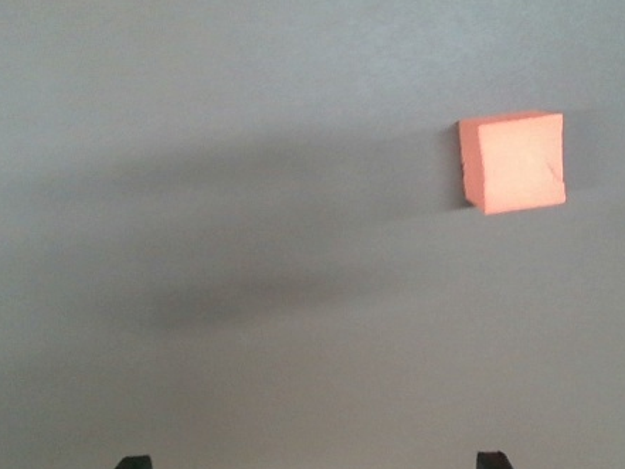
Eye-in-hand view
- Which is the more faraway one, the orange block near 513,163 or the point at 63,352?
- the point at 63,352
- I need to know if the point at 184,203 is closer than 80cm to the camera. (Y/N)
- Y
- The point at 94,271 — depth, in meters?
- roughly 0.460m
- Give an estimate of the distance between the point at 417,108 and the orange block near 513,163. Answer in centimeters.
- roughly 8.6cm
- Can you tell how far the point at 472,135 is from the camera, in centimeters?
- roughly 39.2cm
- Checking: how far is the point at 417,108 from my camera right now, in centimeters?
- roughly 41.9cm
